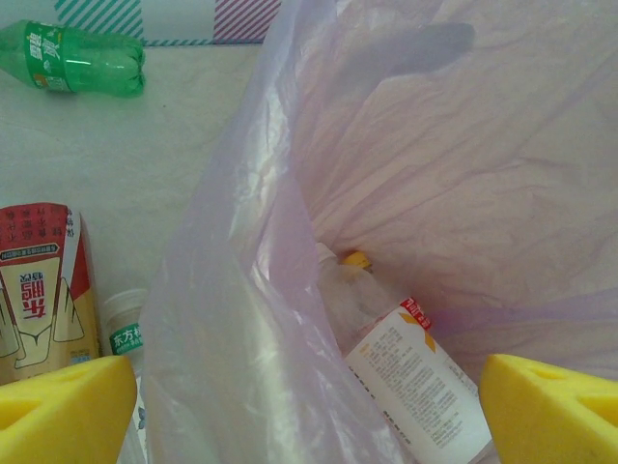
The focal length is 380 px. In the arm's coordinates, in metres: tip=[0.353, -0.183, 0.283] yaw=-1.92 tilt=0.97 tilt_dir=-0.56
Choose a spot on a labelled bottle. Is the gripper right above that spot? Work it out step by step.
Labelled bottle: pixel (416, 387)
Going straight down, the gripper lands at: (215, 417)
Error right in the picture ≈ 0.120 m
Error up in the picture ≈ 0.014 m
Picture right, in the arm's axes = (cos(yaw), sin(yaw)) = (cos(-1.92), sin(-1.92)) = (-0.342, -0.940)
Picture up, in the arm's axes = (-sin(yaw), cos(yaw)) = (0.940, -0.342)
Move = error right · picture right + error up · picture up = 0.120 · (-0.342, -0.940) + 0.014 · (0.940, -0.342) = (-0.028, -0.118) m
New position = tip + move = (0.353, -0.183) + (-0.028, -0.118) = (0.325, -0.301) m
Distance to move = √((-0.028)² + (-0.118)²) = 0.121 m
Lined up (within 0.02 m)? 0.121 ≥ 0.02, so no
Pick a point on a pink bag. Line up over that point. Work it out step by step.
Pink bag: pixel (463, 145)
Going straight down, the gripper lands at: (215, 417)
Error right in the picture ≈ 0.116 m
Error up in the picture ≈ 0.141 m
Picture right, in the arm's axes = (cos(yaw), sin(yaw)) = (cos(-1.92), sin(-1.92)) = (-0.342, -0.940)
Picture up, in the arm's axes = (-sin(yaw), cos(yaw)) = (0.940, -0.342)
Move = error right · picture right + error up · picture up = 0.116 · (-0.342, -0.940) + 0.141 · (0.940, -0.342) = (0.093, -0.157) m
New position = tip + move = (0.353, -0.183) + (0.093, -0.157) = (0.446, -0.340) m
Distance to move = √(0.093² + (-0.157)²) = 0.182 m
Lined up before moving (within 0.02 m)? 0.182 ≥ 0.02, so no
